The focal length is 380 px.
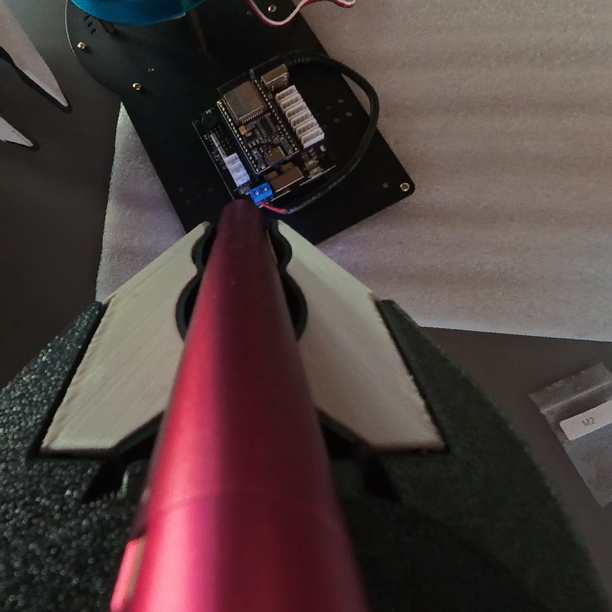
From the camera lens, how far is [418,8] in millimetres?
242

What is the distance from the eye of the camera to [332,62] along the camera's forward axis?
0.222m

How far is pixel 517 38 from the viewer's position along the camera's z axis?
9.59 inches

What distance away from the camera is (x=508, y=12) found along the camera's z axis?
9.63 inches

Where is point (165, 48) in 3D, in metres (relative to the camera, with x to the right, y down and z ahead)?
(-0.098, -0.176, 0.227)

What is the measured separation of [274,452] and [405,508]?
0.82 inches

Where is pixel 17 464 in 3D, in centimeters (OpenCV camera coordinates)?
(-4.7, 2.5, 5.7)

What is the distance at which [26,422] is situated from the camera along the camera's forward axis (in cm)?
6.2

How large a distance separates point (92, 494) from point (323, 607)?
3.7cm

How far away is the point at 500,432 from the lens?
74 mm

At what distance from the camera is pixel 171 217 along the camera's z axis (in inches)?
9.01

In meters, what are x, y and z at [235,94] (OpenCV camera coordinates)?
(-0.041, -0.117, 0.193)

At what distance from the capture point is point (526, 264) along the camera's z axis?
9.36 inches

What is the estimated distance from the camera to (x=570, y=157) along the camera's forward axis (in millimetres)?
241
